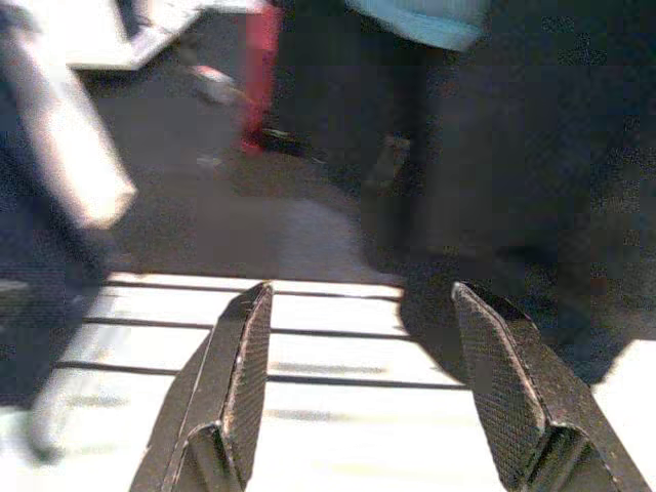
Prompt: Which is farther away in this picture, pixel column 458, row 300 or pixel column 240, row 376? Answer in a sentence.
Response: It's pixel column 458, row 300.

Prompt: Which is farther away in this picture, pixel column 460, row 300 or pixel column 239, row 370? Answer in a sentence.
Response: It's pixel column 460, row 300.

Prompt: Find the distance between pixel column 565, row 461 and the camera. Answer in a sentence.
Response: It's roughly 6.8 cm from the lens.

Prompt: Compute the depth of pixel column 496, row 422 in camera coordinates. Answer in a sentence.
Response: It's 8.4 cm away.

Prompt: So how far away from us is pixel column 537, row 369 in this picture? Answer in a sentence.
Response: The camera is 7.5 cm from pixel column 537, row 369.

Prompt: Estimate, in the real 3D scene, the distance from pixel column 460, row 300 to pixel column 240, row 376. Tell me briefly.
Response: roughly 6.1 cm

